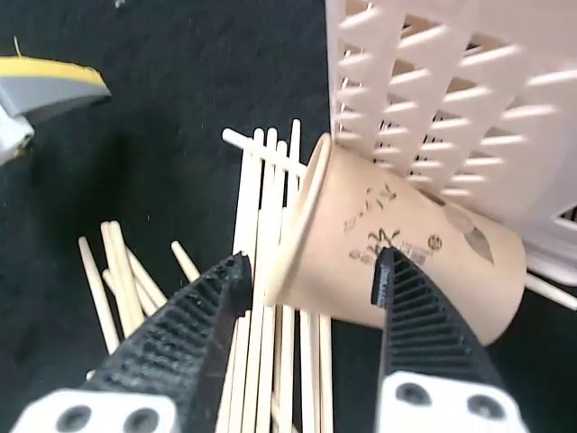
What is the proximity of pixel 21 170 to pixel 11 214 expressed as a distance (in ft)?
0.085

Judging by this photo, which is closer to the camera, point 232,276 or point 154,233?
point 232,276

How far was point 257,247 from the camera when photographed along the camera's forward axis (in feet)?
0.689

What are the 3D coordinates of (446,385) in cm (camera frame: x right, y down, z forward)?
(2.9, 3.3, 8.0)

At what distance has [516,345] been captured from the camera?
0.184 metres

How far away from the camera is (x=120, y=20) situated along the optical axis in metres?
0.262

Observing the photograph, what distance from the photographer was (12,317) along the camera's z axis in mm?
206

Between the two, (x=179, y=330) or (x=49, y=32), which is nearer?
(x=179, y=330)

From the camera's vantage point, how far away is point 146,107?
0.238 m

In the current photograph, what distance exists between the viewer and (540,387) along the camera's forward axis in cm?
17.8

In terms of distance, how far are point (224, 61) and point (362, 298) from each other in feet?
0.550

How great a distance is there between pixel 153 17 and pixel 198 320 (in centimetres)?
23.0

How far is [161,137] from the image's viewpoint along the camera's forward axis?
0.759 ft

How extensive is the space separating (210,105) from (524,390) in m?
0.213

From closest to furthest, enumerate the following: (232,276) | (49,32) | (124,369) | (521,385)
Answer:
(124,369)
(232,276)
(521,385)
(49,32)

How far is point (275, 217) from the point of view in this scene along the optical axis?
0.213 m

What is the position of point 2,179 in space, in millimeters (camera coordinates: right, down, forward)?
(-168, -21, 231)

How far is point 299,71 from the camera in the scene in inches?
9.36

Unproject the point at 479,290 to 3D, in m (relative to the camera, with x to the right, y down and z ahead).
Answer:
(0.065, 0.026, 0.146)

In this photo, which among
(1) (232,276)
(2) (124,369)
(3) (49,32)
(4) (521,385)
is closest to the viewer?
(2) (124,369)

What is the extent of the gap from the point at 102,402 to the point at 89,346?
14.4 centimetres

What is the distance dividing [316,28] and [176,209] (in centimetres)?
13.8

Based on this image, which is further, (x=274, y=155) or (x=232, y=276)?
(x=274, y=155)
